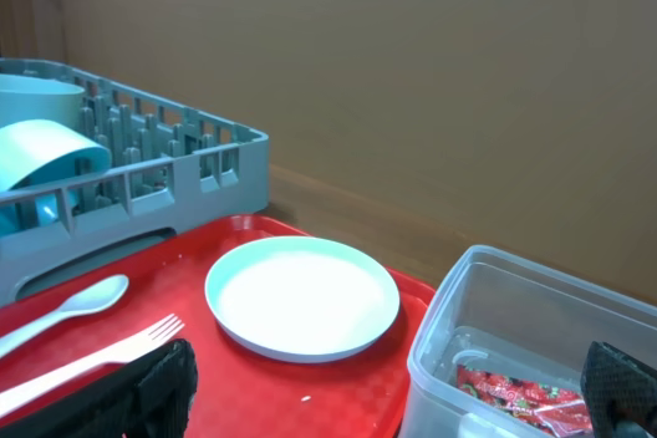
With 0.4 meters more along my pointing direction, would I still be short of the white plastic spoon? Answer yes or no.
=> No.
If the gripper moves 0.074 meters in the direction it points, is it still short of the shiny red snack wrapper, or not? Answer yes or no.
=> Yes.
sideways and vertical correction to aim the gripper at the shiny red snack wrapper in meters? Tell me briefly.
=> The move is 0.126 meters right and 0.201 meters down.
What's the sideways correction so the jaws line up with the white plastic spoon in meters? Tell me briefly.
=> 0.248 meters left, more or less.
